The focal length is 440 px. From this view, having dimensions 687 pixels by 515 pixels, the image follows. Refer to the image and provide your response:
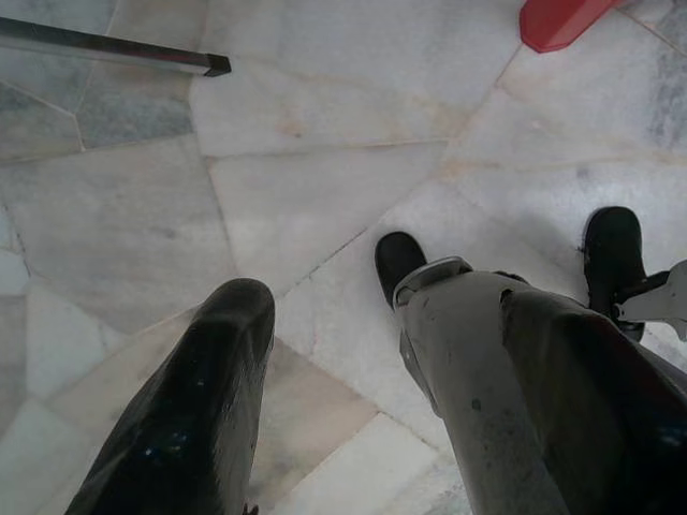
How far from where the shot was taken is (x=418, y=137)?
61.8cm

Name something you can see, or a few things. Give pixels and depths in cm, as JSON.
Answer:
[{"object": "floor", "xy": [321, 193], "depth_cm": 63.2}]

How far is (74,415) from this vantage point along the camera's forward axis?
68.6cm

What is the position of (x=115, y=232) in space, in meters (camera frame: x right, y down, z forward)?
(-0.350, -0.037, 0.653)

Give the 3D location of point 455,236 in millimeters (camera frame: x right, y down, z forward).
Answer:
(155, -29, 629)

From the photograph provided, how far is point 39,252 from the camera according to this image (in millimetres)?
662

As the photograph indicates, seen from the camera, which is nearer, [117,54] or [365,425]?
[117,54]

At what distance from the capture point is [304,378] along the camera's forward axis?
0.66 m

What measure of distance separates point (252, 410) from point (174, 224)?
0.62 m

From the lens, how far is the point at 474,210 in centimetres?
62.5

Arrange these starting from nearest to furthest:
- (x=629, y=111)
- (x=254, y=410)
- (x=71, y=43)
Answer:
1. (x=254, y=410)
2. (x=71, y=43)
3. (x=629, y=111)

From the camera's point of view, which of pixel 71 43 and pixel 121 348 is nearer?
pixel 71 43

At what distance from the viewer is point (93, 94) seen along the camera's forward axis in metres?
0.63

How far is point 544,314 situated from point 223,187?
60.7 cm

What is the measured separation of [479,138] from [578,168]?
14.7 cm

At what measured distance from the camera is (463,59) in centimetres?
60.6

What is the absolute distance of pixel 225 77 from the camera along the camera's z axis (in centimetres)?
62.2

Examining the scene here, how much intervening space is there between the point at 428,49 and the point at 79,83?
0.51 metres
